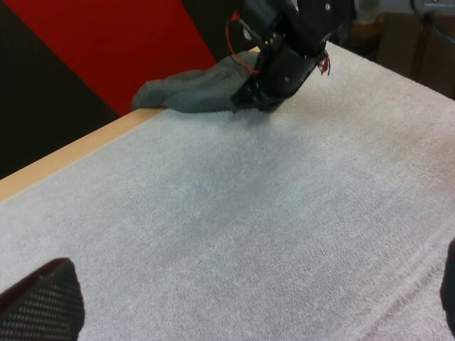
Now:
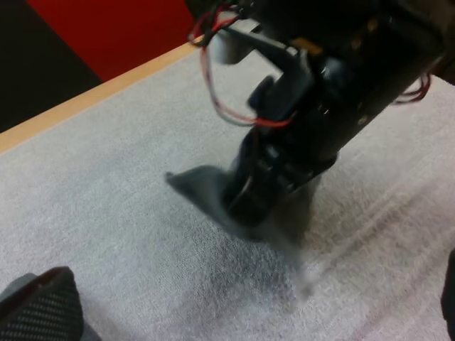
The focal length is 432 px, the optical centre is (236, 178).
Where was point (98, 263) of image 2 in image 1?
[112, 326]
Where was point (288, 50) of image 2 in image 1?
moved
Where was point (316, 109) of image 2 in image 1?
moved
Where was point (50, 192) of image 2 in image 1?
[59, 243]
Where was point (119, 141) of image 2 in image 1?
[134, 183]
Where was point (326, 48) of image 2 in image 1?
moved
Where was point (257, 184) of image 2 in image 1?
moved
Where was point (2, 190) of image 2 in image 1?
[9, 240]
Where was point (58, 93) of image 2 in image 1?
[69, 124]
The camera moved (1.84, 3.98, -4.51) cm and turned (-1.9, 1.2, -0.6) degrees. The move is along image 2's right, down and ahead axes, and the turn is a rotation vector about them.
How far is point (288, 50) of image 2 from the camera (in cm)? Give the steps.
In image 1: it moved, so can't triangulate
Depth by eye ~ 28.9 cm
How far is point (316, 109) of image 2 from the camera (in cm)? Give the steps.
In image 1: it moved, so can't triangulate
Depth by eye ~ 29.7 cm
